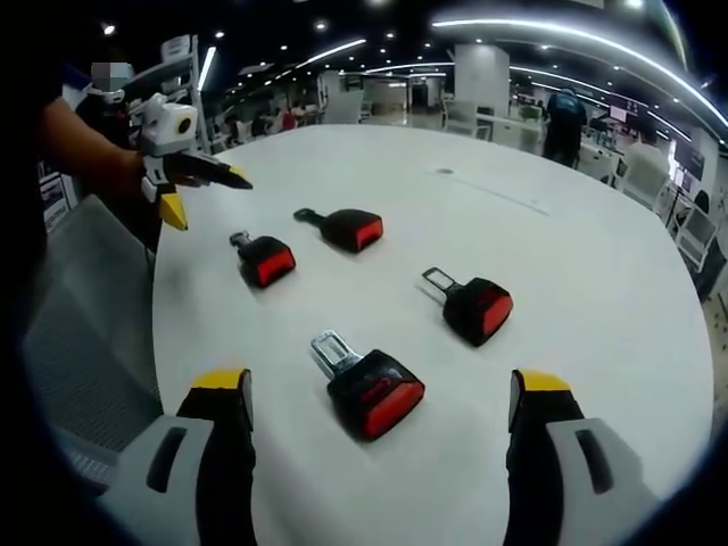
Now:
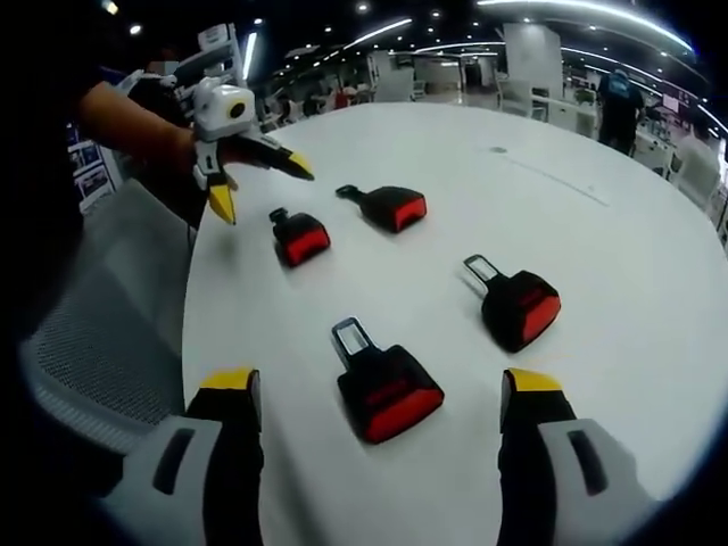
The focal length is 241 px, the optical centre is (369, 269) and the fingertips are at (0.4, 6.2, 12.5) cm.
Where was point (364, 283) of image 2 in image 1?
[333, 300]
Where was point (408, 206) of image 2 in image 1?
[368, 227]
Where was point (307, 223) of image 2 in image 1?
[273, 245]
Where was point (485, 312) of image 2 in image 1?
[446, 315]
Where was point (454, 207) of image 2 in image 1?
[407, 226]
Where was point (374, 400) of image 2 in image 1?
[368, 396]
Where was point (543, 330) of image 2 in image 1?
[499, 326]
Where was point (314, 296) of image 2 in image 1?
[286, 314]
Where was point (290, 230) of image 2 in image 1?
[257, 252]
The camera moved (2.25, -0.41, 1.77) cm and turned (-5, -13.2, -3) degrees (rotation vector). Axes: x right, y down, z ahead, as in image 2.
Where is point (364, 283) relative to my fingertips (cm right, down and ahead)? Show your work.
Same point in image 1: (333, 300)
Lens distortion: small
Corrected for the turn = (333, 300) rotated by (5, 13.2, 3) degrees = (388, 278)
Shift in x = 388 − 364 = 24 px
Pixels from centre = 388 − 369 = 19 px
Depth = (focal length × move right − pixels from centre × move ahead) ÷ shift = (241 × 2.25 − 19 × 1.77) ÷ 24 = (542.25 − 33.63) ÷ 24 = 508.62 ÷ 24 = 21.2 cm
Right of the camera = (x − centre x) × depth ÷ focal length = (364 − 369) × 21.2 ÷ 241 = -0.4 cm
Down from the camera = (y − centre y) × depth ÷ focal length = (283 − 269) × 21.2 ÷ 241 = 1.2 cm
Offset = (right, down, depth) − fingertips = (-0.4, 1.2, 21.2) − (0.4, 6.2, 12.5) = (-0.8, -5.0, 8.7) cm
Between the fingers? no
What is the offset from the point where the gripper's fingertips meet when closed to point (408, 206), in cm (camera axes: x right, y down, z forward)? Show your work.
Same point in image 1: (368, 227)
Lens distortion: too large to triangulate
Depth ≈ 25.3 cm
Right of the camera ≈ 4.2 cm
Down from the camera ≈ -6.9 cm
Offset = (right, down, depth) − fingertips = (4.2, -6.9, 25.3) − (0.4, 6.2, 12.5) = (3.8, -13.1, 12.8) cm
Between the fingers? no
